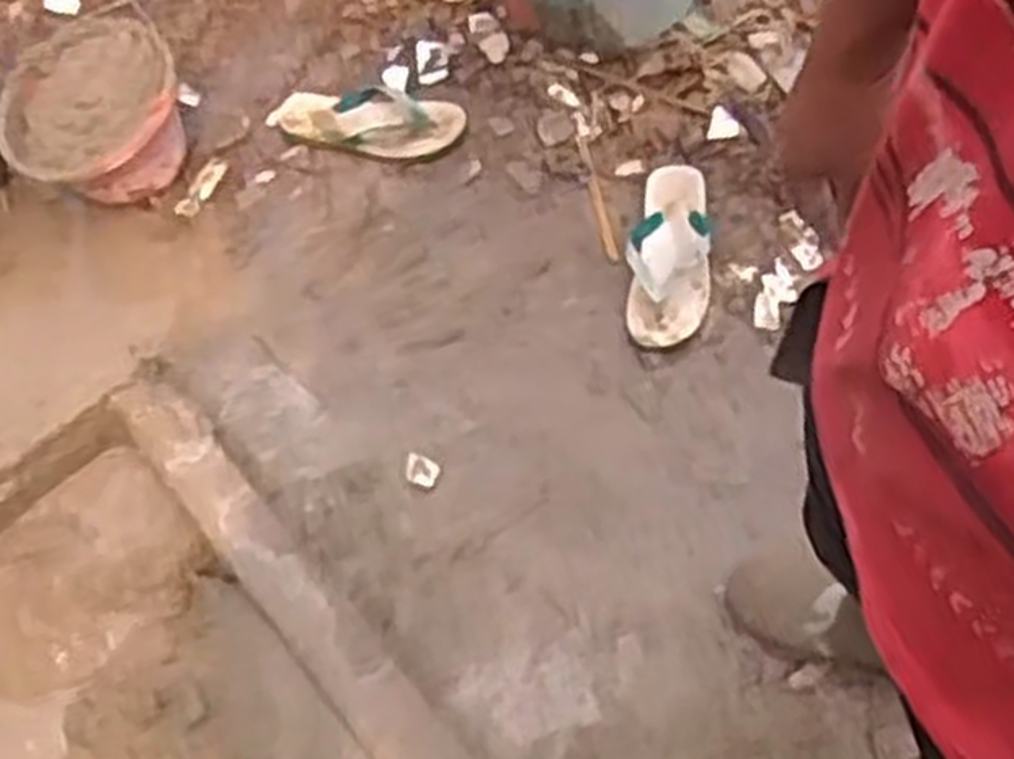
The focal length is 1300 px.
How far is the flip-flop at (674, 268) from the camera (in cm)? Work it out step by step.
Edge pixels: (670, 165), (667, 352)
True size ≈ 24.1 cm
Size in pixels = √((670 - 667)² + (352 - 165)²) = 187 px
Distance = focal length · true size / size in pixels = 1300 · 24.1 / 187 = 167.5 cm
